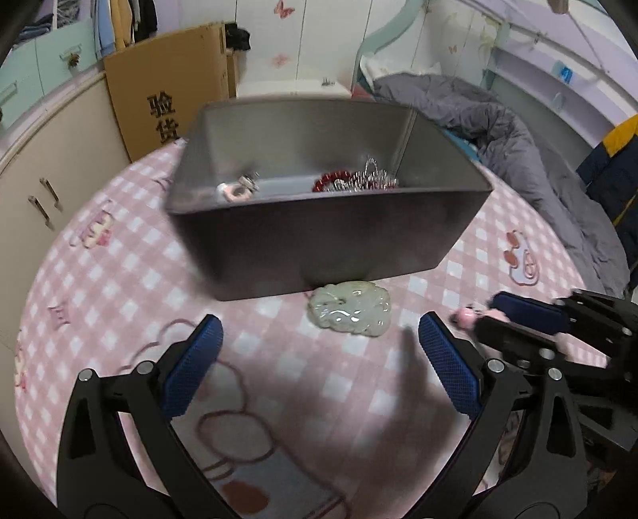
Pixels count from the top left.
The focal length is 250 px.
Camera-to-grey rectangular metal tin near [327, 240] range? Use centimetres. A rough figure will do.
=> 10
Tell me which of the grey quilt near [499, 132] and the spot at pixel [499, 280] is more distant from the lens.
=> grey quilt near [499, 132]
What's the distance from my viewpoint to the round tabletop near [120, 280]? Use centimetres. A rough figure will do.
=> 12
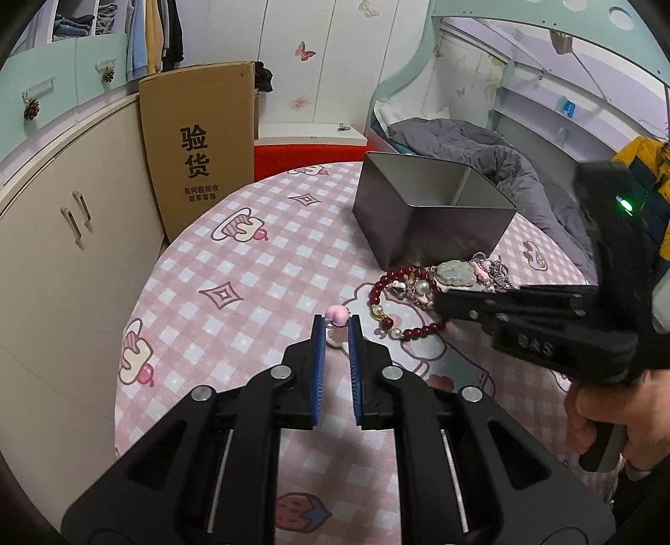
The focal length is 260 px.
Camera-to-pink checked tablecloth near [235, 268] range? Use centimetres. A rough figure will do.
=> 19
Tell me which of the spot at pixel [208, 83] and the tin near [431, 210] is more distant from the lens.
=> spot at pixel [208, 83]
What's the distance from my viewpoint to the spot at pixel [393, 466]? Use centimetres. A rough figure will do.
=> 11
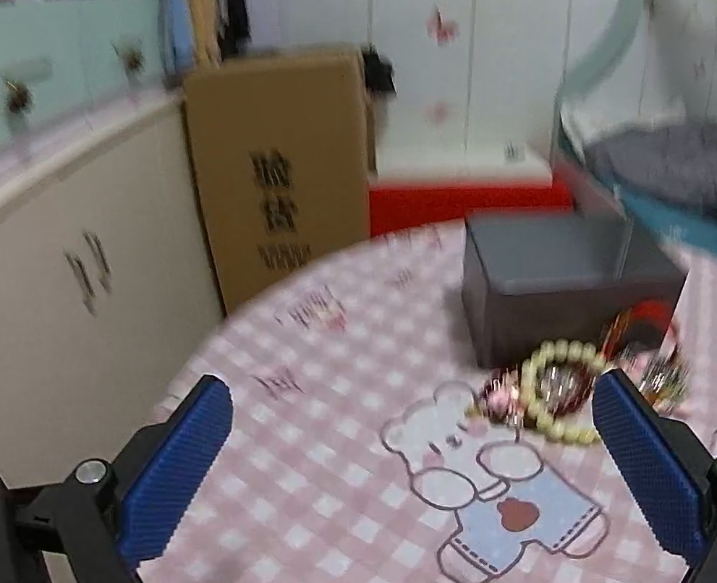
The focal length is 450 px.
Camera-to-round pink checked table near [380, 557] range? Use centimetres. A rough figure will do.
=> 18
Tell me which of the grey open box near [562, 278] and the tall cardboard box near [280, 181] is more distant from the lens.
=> tall cardboard box
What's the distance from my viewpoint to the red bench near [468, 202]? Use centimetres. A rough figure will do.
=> 147
